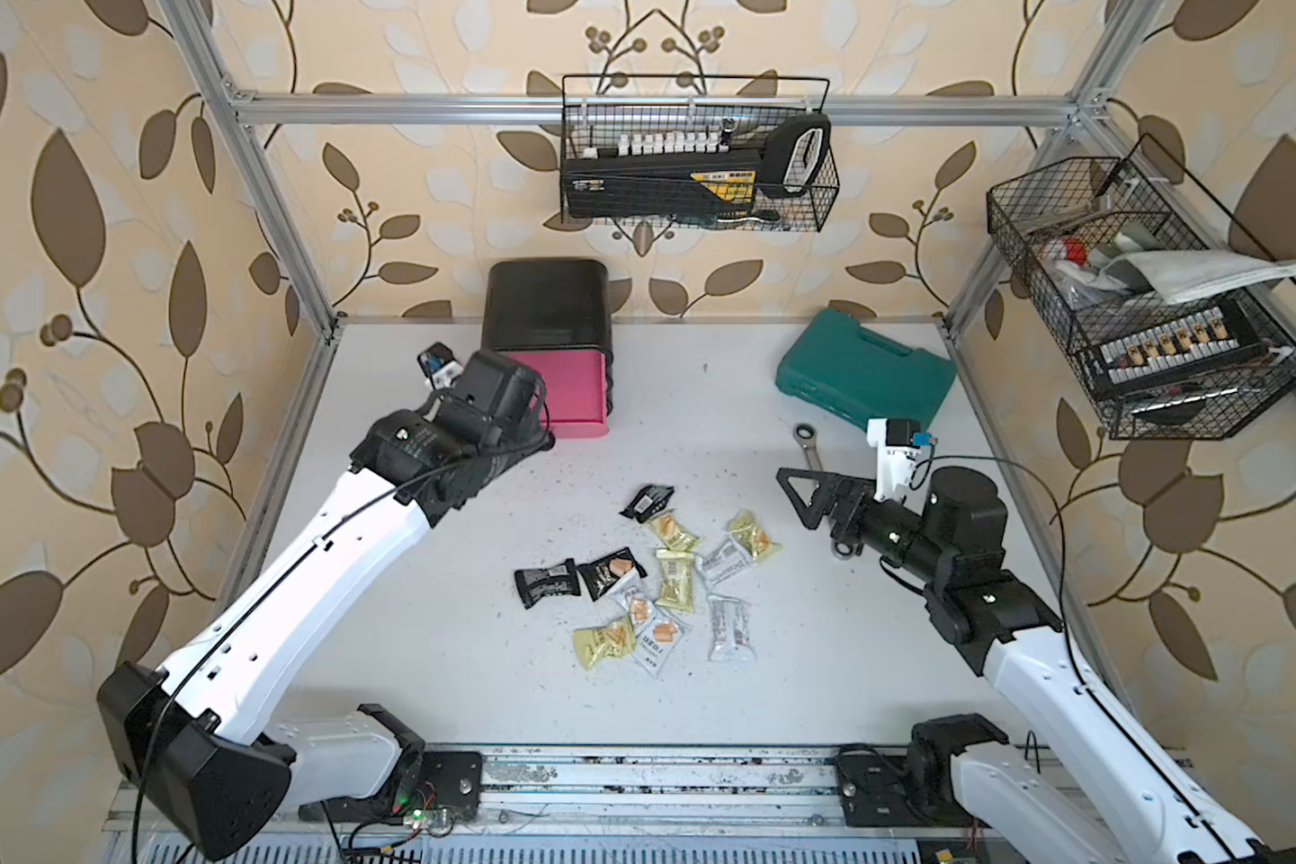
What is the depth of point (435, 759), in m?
0.77
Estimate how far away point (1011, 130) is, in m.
0.97
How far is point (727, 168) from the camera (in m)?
0.83
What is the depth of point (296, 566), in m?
0.44
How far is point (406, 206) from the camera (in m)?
1.07
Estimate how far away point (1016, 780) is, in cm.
59.1
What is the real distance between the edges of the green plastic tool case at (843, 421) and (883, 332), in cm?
20.7
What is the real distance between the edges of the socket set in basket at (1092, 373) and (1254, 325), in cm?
13.7
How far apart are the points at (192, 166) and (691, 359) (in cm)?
80.6
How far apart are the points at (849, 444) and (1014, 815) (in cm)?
56.1
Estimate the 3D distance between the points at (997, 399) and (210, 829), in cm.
122.6
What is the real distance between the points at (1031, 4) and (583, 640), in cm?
99.1
